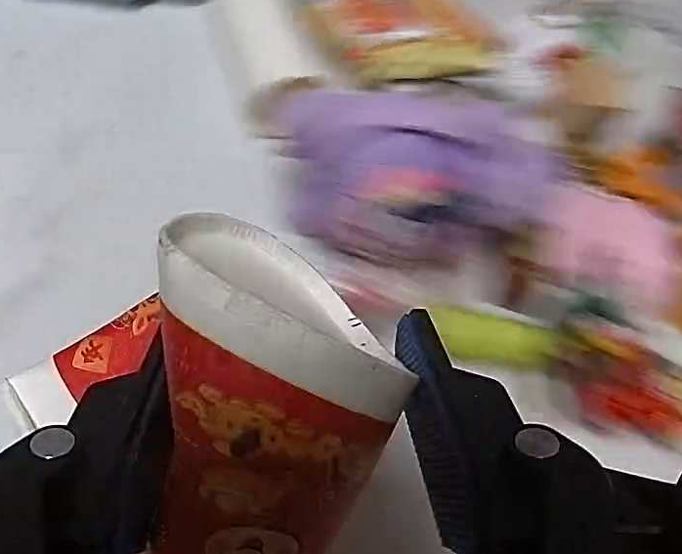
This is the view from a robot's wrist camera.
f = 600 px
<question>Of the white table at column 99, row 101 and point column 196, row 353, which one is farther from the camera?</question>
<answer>white table at column 99, row 101</answer>
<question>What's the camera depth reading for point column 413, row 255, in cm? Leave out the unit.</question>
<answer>21.8</answer>
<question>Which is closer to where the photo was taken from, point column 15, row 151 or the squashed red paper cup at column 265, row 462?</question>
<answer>squashed red paper cup at column 265, row 462</answer>
